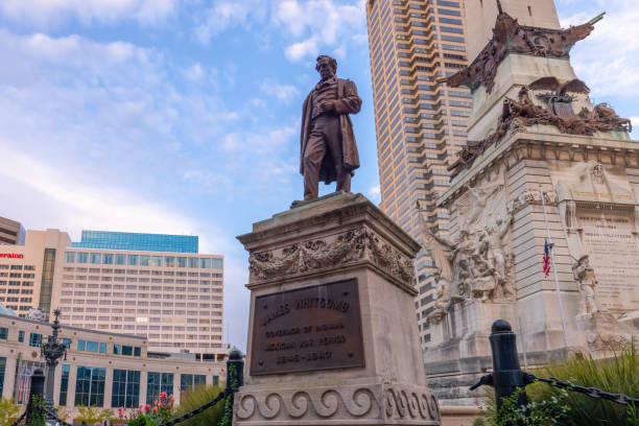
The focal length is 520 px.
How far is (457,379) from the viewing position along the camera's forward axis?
67.1ft

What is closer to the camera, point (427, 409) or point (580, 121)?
point (427, 409)

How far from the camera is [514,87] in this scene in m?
29.4

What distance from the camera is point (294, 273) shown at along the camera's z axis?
805cm

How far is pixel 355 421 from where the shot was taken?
6.48 metres

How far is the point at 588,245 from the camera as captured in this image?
23922mm

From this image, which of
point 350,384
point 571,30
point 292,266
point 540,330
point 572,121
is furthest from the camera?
point 571,30

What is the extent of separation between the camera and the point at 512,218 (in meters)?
25.7

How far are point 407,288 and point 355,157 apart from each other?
2.51 meters

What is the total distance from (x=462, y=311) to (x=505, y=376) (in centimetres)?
2019

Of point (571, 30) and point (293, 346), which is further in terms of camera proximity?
point (571, 30)

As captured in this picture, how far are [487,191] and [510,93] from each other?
6.26m

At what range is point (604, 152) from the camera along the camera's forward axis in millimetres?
26250

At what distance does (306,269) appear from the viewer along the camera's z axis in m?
7.98

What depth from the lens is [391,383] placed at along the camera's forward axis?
6785 mm

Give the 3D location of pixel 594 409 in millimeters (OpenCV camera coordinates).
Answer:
(3234, 2314, 6152)

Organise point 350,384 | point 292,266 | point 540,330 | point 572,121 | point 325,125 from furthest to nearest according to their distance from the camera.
point 572,121 > point 540,330 > point 325,125 > point 292,266 > point 350,384

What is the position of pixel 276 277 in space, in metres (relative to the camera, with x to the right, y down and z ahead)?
(-0.68, 1.01, 8.21)

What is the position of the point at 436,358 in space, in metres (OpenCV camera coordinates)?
(5.81, 7.21, 25.91)

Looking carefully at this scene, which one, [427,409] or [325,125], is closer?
[427,409]

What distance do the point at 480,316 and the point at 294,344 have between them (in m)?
18.1

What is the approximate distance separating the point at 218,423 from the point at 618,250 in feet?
71.4

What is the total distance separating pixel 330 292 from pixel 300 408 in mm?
1640
